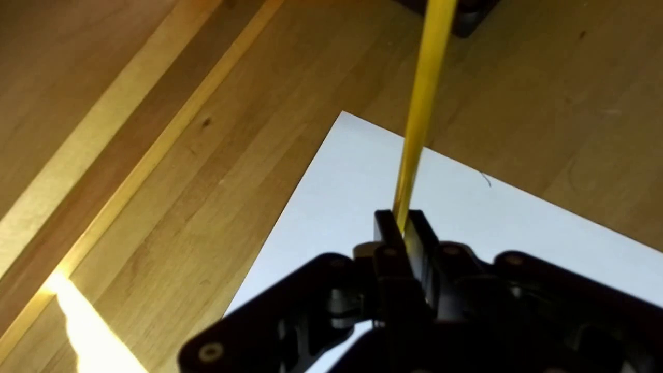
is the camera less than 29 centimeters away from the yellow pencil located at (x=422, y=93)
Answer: Yes.
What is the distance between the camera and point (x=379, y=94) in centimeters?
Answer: 31.2 centimeters.
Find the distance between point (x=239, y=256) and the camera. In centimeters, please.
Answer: 31.1 centimeters.
